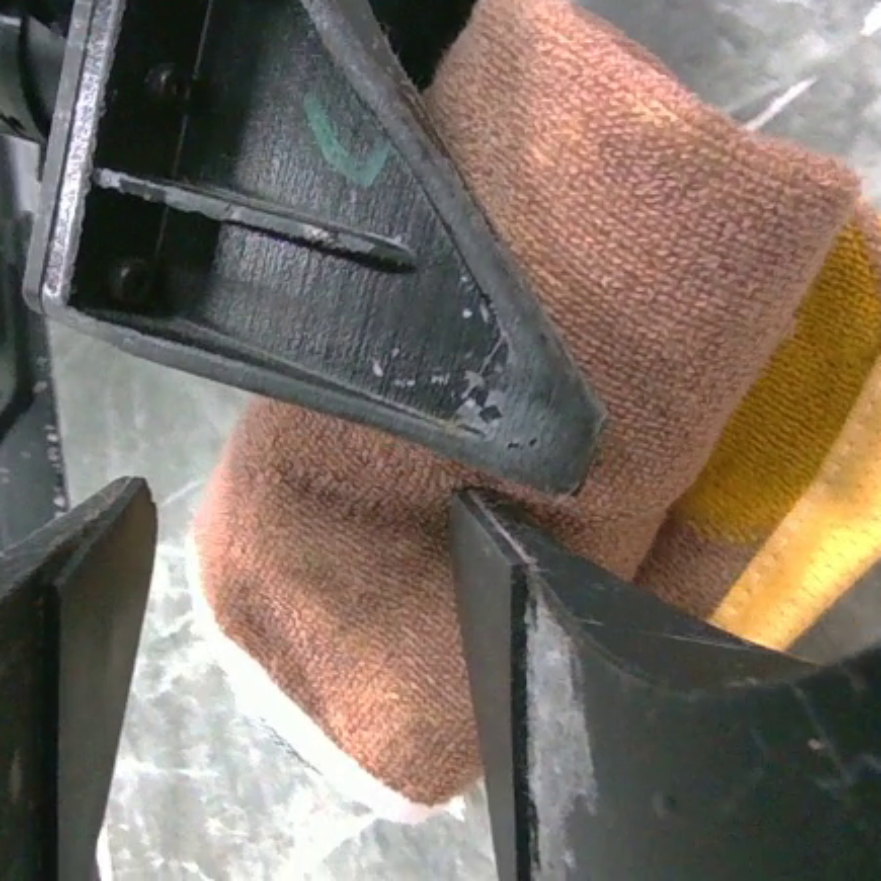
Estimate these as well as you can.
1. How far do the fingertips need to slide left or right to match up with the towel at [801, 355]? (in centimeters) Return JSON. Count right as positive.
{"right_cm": 7.5}
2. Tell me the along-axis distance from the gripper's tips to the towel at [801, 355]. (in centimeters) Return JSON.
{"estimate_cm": 0.6}
